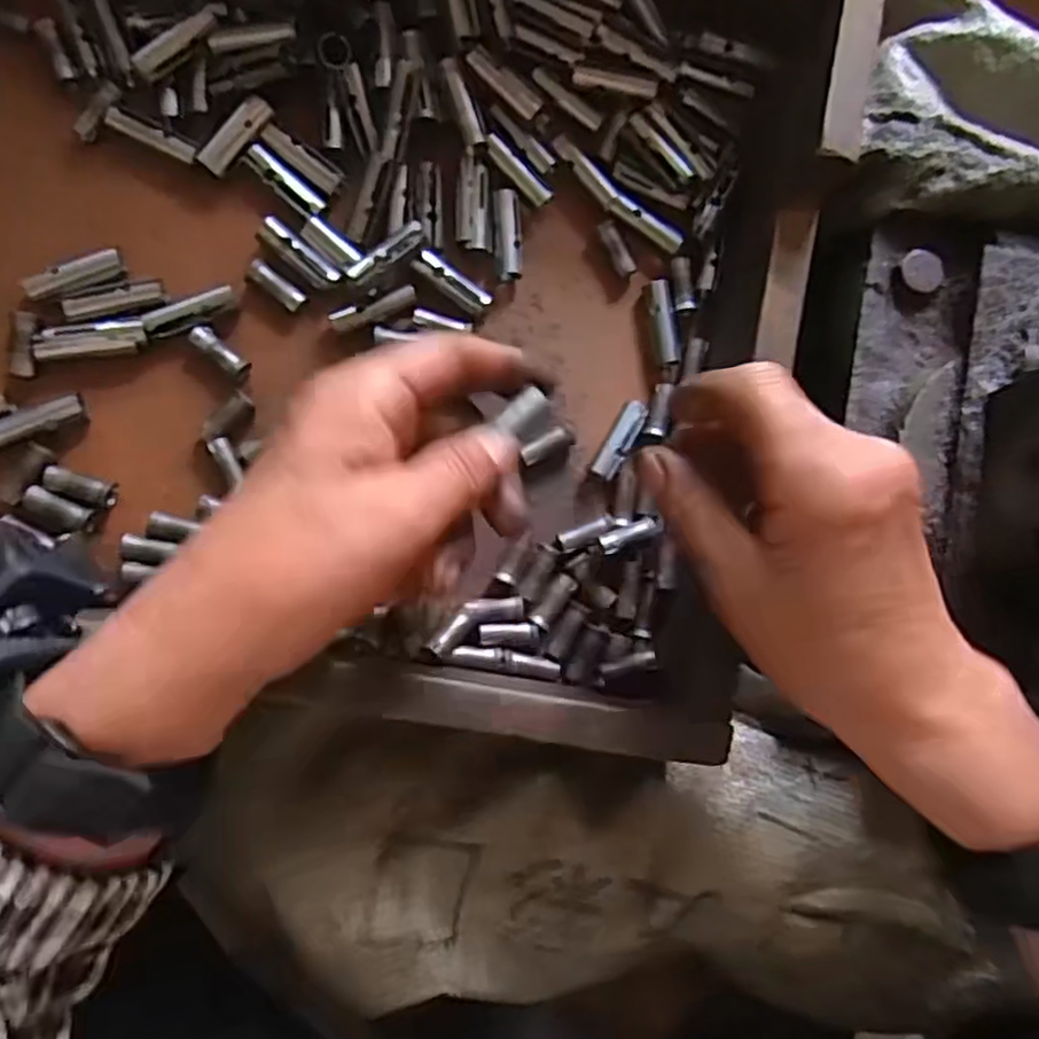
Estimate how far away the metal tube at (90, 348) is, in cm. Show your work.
Edge pixels: (33, 351), (146, 340)
True size ≈ 4.4 cm
Size in pixels = √((146 - 33)² + (351 - 340)²) = 114 px
Focal length ≈ 800 px
Depth = focal length · true size / size in pixels = 800 · 4.4 / 114 = 30.9 cm
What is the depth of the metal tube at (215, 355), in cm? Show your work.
Edge pixels: (192, 328), (246, 377)
True size ≈ 2.9 cm
Size in pixels = √((246 - 192)² + (377 - 328)²) = 73 px
Depth = focal length · true size / size in pixels = 800 · 2.9 / 73 = 31.8 cm
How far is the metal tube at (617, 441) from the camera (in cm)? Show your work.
Edge pixels: (641, 401), (597, 479)
True size ≈ 3.9 cm
Size in pixels = √((641 - 597)² + (479 - 401)²) = 90 px
Depth = focal length · true size / size in pixels = 800 · 3.9 / 90 = 34.7 cm
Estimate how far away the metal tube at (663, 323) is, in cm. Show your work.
Edge pixels: (655, 280), (671, 367)
True size ≈ 4.0 cm
Size in pixels = √((671 - 655)² + (367 - 280)²) = 88 px
Depth = focal length · true size / size in pixels = 800 · 4.0 / 88 = 36.4 cm
